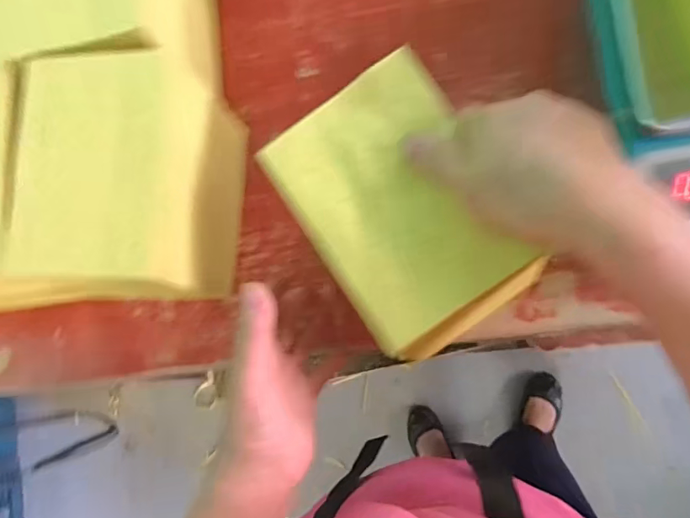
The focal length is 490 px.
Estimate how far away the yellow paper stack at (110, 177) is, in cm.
40.6
